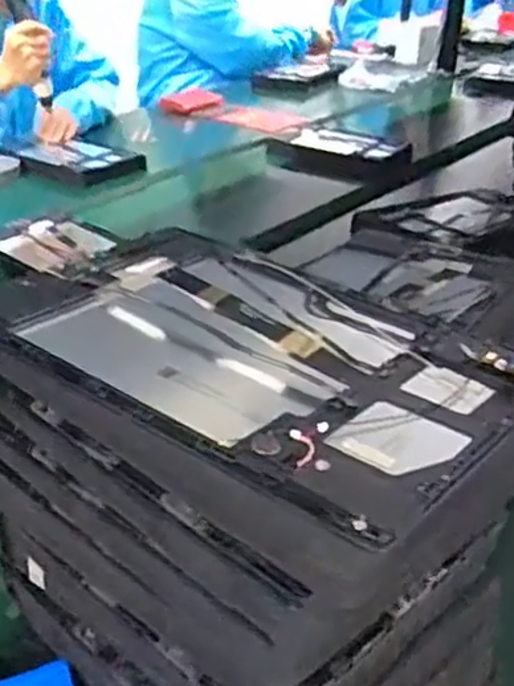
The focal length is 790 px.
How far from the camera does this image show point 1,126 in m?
1.662

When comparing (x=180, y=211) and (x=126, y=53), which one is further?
(x=126, y=53)

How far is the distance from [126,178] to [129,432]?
4.157 feet

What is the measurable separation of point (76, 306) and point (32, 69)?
1.227 meters

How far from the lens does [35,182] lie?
4.835 feet

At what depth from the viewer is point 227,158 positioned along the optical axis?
5.672ft

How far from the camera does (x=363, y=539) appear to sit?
239mm

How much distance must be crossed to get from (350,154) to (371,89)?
0.772 meters

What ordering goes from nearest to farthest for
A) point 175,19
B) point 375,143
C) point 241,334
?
point 241,334, point 375,143, point 175,19

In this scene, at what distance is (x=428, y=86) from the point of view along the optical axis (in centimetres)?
250.0

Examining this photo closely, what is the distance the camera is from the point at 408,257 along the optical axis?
0.660 meters

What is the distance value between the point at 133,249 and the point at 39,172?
111.2cm

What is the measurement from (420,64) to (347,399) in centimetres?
269.1

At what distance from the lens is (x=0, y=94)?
1.461 meters

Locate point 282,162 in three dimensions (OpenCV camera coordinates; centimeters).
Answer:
(5.4, -37.8, 170.2)

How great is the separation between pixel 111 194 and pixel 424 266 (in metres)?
0.969

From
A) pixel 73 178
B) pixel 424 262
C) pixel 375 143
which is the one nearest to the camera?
pixel 424 262

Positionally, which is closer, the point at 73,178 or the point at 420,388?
the point at 420,388

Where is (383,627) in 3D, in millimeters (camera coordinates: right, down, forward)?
(51, 113, 308)

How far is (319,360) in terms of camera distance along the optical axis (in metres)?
0.337

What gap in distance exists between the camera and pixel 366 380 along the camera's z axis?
12.64 inches

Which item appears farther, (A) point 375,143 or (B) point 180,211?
(A) point 375,143

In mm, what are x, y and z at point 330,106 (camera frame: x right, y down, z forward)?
(207, -663, 2297)
